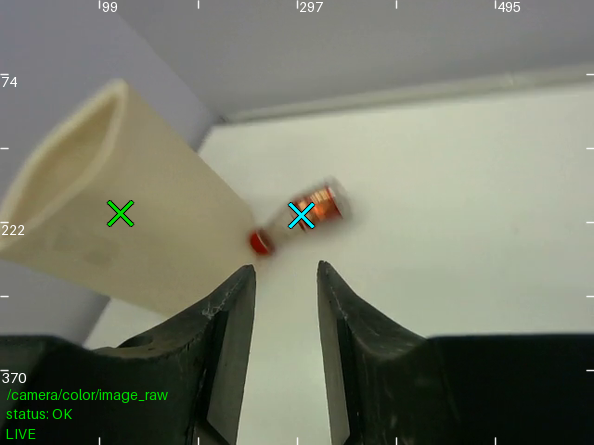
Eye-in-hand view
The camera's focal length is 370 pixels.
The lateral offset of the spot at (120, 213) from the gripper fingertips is 17.3 centimetres to the left.
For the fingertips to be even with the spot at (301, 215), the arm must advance 22.7 centimetres.
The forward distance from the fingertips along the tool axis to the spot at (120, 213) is 16.4 centimetres.
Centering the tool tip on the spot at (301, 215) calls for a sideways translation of 1.1 centimetres to the right.
